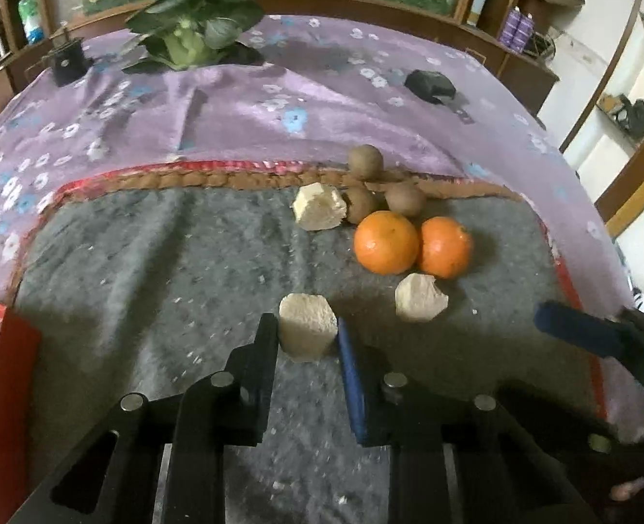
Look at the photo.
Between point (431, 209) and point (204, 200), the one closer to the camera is point (204, 200).
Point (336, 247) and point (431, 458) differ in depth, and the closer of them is point (431, 458).
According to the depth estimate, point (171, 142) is 19.8cm from the camera.
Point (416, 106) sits 28.2cm from the camera.
